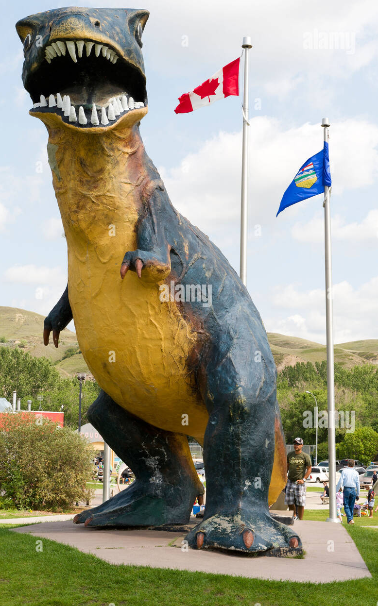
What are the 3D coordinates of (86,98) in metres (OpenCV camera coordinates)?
(-0.71, -1.42, 4.50)

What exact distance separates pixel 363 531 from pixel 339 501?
31.3 ft

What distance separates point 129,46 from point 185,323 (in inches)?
79.9

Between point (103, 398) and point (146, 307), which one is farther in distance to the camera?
point (103, 398)

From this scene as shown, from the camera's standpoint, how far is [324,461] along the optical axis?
168 ft

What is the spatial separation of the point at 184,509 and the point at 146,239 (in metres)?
2.73

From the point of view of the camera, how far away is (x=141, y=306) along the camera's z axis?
4823mm

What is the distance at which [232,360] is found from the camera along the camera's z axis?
4.90 meters

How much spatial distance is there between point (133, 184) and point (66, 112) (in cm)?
73

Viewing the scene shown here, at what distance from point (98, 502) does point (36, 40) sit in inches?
788

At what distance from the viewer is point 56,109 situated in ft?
14.6

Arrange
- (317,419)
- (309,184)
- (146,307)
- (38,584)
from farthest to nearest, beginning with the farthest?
(317,419) → (309,184) → (146,307) → (38,584)

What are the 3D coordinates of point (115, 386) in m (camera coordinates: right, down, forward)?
(-0.58, 0.67, 5.09)

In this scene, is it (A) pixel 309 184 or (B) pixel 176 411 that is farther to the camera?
(A) pixel 309 184

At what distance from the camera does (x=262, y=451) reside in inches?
193

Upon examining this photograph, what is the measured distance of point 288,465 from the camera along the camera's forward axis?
396 inches

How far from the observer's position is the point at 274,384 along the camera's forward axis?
17.2 feet

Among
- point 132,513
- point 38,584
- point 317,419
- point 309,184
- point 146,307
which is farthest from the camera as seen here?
point 317,419

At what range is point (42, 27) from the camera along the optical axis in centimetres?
438

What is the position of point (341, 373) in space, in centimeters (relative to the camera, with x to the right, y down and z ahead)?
(1788, 830, 7537)

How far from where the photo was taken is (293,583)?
3.88m

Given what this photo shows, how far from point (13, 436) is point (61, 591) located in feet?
42.5

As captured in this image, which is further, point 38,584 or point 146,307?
point 146,307
